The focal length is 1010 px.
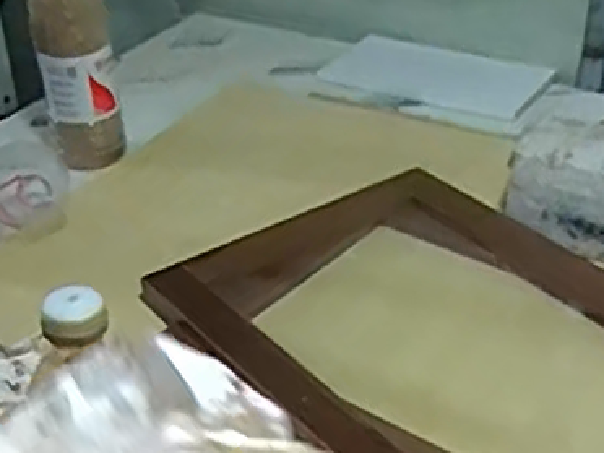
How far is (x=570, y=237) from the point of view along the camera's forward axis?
1015mm

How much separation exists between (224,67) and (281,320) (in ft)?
2.055

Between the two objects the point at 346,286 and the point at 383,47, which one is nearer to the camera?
the point at 346,286

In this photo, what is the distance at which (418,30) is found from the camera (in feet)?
5.093

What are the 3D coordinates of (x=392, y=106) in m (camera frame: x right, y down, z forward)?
(0.116, -0.154, 1.342)

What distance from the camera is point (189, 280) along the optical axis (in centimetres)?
96.2

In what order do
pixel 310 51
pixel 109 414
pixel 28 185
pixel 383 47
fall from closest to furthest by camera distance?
pixel 109 414 → pixel 28 185 → pixel 383 47 → pixel 310 51

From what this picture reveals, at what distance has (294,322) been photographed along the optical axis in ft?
3.119

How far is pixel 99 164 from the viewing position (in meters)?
1.263

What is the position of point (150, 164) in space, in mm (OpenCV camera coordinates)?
(-178, -72, 1189)

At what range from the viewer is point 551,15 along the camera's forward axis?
1.535 meters

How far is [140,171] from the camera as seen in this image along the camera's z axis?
1171 millimetres

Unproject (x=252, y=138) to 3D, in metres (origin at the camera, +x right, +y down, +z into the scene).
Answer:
(-0.062, -0.108, 1.266)

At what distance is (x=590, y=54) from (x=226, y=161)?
0.500 meters

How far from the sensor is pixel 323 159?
4.180ft

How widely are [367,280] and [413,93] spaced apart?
0.445 meters

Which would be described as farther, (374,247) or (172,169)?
(172,169)

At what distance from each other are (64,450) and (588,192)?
66.1 centimetres

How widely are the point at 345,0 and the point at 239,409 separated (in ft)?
3.692

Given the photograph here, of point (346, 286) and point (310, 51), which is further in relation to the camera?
point (310, 51)

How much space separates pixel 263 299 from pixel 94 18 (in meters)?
0.383

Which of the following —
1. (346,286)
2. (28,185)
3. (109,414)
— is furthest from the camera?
(28,185)

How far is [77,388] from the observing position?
1.519 ft
